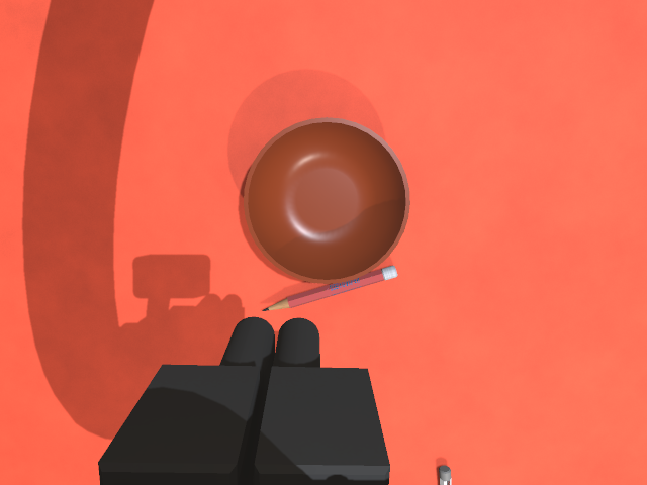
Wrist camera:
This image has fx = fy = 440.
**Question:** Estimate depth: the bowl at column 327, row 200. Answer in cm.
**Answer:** 33.0 cm

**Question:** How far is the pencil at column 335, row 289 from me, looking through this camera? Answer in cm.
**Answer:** 33.9 cm

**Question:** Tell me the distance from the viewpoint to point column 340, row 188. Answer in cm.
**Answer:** 32.8 cm

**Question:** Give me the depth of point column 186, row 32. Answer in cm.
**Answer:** 31.1 cm

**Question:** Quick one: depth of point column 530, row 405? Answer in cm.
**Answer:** 36.8 cm

